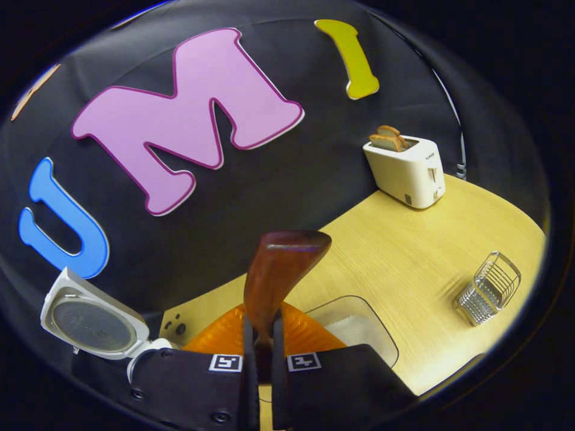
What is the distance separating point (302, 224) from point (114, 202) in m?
0.452

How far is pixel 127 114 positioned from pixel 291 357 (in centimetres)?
37.8

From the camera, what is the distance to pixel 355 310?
11.79 inches

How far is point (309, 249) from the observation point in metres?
0.078

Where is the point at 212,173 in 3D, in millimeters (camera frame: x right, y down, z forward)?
(-133, -87, 324)

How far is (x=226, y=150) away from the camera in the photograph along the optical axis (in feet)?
1.014

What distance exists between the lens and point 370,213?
0.523 meters

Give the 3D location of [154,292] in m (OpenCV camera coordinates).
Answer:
(-0.390, 0.265, 0.433)

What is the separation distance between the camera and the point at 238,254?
48.3 centimetres

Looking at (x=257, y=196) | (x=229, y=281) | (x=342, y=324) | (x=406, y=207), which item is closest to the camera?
(x=342, y=324)

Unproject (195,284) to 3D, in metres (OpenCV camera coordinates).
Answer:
(-0.262, 0.229, 0.483)

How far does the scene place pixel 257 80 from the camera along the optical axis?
0.254m

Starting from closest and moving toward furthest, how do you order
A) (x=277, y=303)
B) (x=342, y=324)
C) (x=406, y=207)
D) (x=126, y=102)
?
(x=277, y=303) < (x=126, y=102) < (x=342, y=324) < (x=406, y=207)

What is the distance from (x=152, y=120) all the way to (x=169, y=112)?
3.2 cm

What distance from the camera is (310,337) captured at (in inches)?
3.23

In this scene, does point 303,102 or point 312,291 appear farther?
point 312,291

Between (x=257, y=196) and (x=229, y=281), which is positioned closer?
(x=257, y=196)

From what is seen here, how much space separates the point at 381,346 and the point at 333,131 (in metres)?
0.486

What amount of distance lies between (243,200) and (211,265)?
229 millimetres

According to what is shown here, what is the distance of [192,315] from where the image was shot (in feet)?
1.573

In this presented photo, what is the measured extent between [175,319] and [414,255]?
0.729 metres

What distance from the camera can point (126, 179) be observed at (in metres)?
0.243
